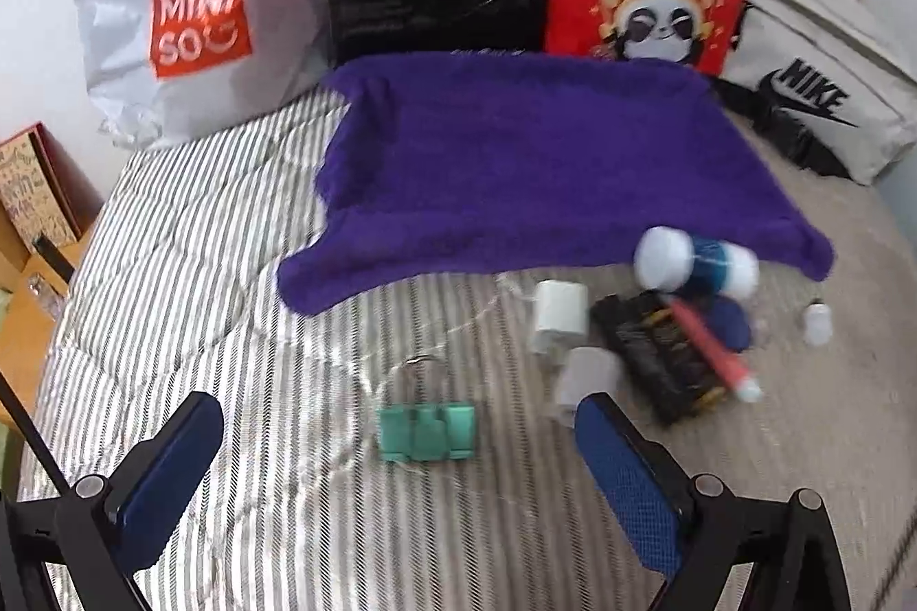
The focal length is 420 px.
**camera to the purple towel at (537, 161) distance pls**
29.0cm

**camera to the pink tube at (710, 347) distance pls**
18.4cm

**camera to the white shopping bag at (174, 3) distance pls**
24.0cm

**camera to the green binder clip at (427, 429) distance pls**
17.8cm

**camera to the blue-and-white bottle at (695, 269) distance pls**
18.9cm

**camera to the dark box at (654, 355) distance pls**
19.0cm

